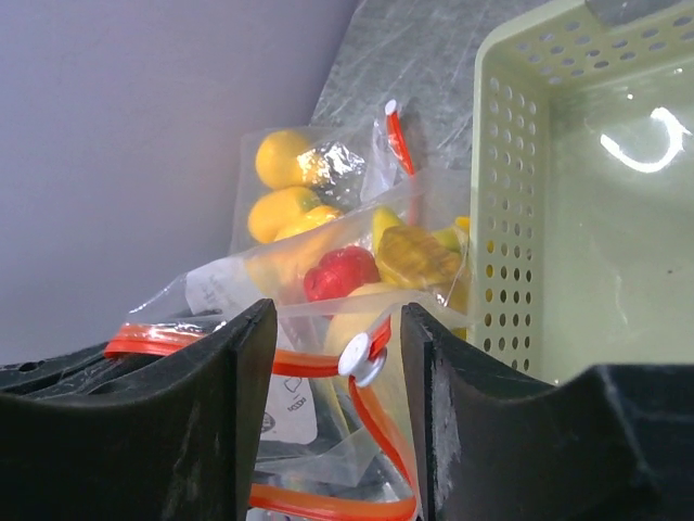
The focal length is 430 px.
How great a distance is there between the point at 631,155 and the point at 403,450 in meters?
0.233

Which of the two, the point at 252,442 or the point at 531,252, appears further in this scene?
the point at 531,252

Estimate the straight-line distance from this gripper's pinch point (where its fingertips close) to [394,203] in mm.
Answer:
274

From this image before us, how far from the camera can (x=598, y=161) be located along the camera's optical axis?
0.281 meters

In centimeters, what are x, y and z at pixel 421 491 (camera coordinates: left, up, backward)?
(-1.6, -5.6, -10.2)

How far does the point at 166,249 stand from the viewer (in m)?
0.576

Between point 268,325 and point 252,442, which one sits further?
point 268,325

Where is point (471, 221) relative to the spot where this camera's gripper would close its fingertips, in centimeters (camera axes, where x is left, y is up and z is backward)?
(-7.5, 3.9, -11.6)

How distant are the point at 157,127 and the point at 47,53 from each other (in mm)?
116

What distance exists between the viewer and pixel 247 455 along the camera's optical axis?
0.345 feet

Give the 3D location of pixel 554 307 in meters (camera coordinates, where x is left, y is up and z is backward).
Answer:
(-0.138, -0.035, -0.294)

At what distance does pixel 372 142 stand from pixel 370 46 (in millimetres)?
114

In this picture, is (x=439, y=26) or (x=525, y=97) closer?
(x=525, y=97)

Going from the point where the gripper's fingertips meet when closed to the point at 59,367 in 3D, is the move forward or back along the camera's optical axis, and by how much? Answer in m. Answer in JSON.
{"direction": "forward", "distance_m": 0.030}

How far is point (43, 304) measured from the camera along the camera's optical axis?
529mm

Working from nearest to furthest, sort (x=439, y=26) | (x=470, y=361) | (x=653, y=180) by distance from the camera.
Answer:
(x=470, y=361) < (x=653, y=180) < (x=439, y=26)

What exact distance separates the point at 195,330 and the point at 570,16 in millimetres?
250

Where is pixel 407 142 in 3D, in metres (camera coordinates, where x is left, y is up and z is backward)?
(-0.051, 0.111, -0.414)

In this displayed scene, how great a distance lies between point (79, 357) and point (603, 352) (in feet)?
0.954

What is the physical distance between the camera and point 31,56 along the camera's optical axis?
1.285 ft

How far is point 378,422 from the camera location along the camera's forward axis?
15.9cm

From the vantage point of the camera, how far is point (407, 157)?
1.284 feet

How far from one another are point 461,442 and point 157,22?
49.9cm

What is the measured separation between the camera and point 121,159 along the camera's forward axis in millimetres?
480

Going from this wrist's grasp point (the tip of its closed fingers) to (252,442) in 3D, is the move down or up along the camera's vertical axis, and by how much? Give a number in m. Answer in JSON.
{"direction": "down", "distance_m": 0.031}

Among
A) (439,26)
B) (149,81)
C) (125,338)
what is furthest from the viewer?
(149,81)

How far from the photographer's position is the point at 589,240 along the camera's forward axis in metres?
0.281
